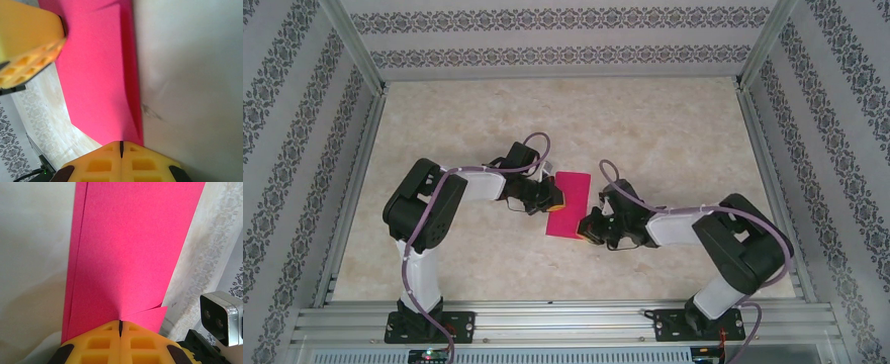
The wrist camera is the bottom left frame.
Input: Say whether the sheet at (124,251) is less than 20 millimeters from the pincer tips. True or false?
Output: false
